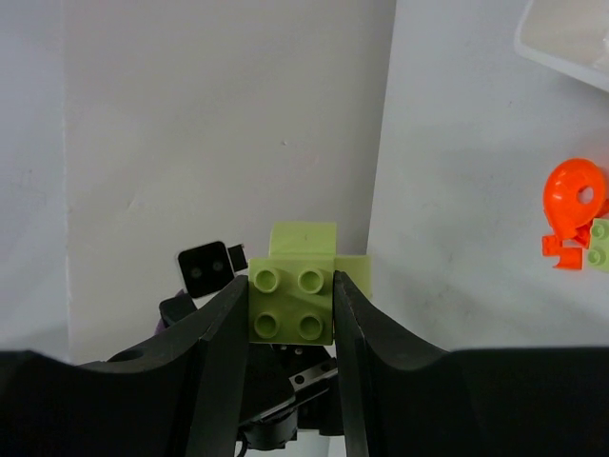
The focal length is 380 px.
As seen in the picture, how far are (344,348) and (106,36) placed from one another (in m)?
0.726

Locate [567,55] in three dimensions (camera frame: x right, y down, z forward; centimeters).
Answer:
(16.6, -11.2, 23.6)

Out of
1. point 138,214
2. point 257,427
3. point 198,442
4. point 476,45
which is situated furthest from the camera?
point 138,214

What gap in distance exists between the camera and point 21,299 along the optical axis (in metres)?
0.691

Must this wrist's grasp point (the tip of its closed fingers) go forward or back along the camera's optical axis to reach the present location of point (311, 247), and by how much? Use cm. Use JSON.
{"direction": "forward", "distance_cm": 2.5}

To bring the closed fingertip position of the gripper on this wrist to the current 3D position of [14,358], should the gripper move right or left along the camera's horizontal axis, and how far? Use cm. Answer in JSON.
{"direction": "left", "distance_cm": 2.1}

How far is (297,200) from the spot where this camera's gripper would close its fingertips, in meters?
0.604

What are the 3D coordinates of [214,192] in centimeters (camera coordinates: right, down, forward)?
(-17.5, -7.3, 71.8)

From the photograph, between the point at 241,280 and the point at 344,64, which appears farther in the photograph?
the point at 344,64

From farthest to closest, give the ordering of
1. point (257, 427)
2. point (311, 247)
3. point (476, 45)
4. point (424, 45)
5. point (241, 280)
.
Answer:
point (424, 45) → point (476, 45) → point (257, 427) → point (311, 247) → point (241, 280)

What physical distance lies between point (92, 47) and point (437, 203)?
61.1cm

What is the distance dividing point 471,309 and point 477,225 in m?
0.086

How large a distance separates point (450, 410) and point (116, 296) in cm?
79.1

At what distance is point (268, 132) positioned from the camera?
0.710m

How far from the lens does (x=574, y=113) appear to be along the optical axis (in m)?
0.271

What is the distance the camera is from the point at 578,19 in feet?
0.783

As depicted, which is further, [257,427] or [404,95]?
[404,95]

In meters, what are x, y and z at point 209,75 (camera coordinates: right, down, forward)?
(-0.173, -0.278, 0.669)

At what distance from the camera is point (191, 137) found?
0.689m

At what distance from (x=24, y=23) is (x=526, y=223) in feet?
2.525

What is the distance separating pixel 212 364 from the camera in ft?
0.269

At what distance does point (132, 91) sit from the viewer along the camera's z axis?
0.653 meters

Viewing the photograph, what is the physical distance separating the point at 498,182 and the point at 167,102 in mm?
562

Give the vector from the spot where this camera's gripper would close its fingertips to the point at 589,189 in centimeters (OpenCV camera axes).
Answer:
(20.0, -4.8, 10.7)

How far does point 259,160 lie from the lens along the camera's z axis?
0.719 metres

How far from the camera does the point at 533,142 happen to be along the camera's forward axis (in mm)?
309
